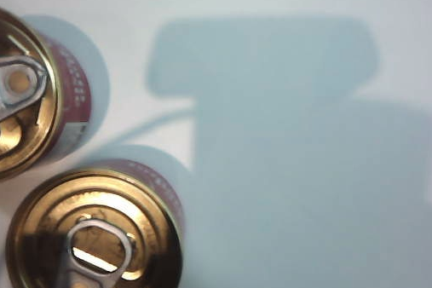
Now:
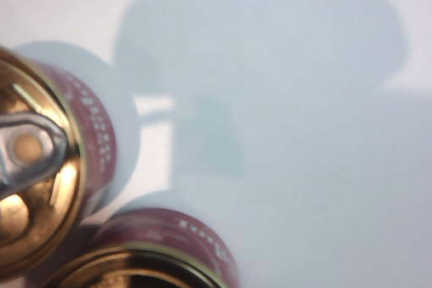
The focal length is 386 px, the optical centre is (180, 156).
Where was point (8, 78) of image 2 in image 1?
[4, 31]
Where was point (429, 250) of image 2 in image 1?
[340, 171]
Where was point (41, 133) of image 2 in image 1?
[28, 69]
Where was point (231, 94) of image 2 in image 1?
[179, 52]
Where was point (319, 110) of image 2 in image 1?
[248, 62]
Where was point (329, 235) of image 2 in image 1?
[261, 162]
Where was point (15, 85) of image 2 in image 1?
[9, 36]
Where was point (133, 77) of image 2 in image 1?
[102, 41]
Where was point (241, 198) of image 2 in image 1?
[191, 135]
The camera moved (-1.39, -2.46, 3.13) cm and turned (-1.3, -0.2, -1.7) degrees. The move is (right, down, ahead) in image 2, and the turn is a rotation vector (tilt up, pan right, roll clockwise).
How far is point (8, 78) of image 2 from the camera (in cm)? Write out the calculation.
Same point in image 1: (4, 31)
Lens distortion: small
Without the rotation = (4, 31) rotated by (1.3, 0.2, 1.7) degrees = (8, 16)
Parallax in y = 16 - 78 = -62 px
Pixels from centre = 16 - 156 = -140 px
Depth = (focal length · move down - pixels from centre · move ahead) / parallax = (386 · (-2.46) - (-140) · 3.13) / (-62) = (-949.56 - (-438.2)) / (-62) = -511.36 / (-62) = 8.2 cm
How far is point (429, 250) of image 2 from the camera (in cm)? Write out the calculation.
Same point in image 1: (340, 171)
Lens distortion: small
Without the rotation = (340, 171) rotated by (1.3, 0.2, 1.7) degrees = (341, 167)
Parallax in x = 341 - 429 = -88 px
Pixels from centre = 341 - 180 = 161 px
Depth = (focal length · move right - pixels from centre · move ahead) / parallax = (386 · (-1.39) - 161 · 3.13) / (-88) = (-536.54 - 503.93) / (-88) = -1040.47 / (-88) = 11.8 cm
